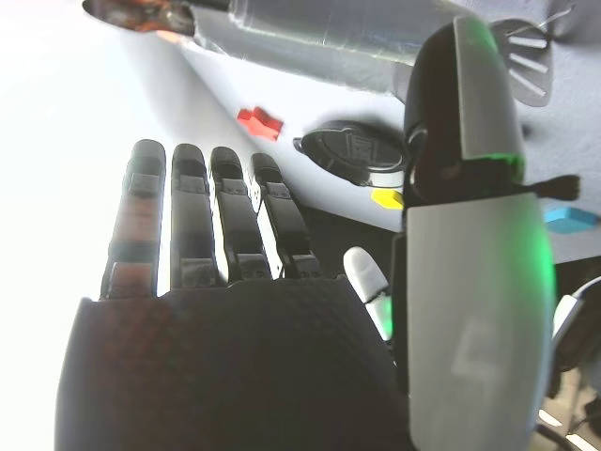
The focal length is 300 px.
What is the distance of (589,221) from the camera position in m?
0.335

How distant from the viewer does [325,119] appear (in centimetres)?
40.0

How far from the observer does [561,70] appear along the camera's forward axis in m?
0.187

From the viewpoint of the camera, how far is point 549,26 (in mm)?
161

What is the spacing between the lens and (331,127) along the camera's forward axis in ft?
1.331

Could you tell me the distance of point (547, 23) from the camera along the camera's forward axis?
6.26 inches

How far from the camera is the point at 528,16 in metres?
0.159
